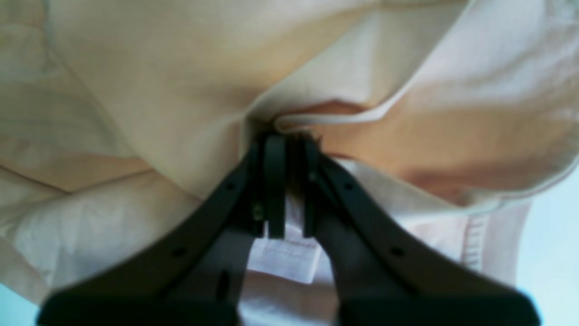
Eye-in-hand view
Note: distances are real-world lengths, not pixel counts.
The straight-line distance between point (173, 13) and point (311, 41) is 7.0 centimetres.
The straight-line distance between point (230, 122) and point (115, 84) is 6.0 centimetres.
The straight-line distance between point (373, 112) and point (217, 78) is 7.7 centimetres.
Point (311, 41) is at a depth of 11.2 centimetres.
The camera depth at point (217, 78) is 12.1 centimetres.
